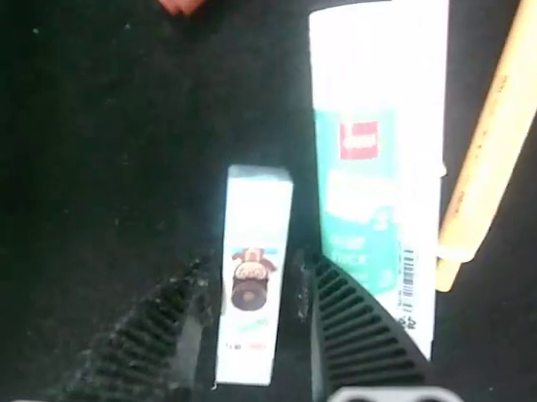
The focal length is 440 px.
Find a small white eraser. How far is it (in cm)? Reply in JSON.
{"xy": [255, 220], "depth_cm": 11.2}
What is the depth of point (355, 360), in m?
0.090
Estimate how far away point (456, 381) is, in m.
0.145
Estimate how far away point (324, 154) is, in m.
0.112
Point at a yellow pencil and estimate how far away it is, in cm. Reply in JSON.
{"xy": [497, 127], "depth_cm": 11.3}
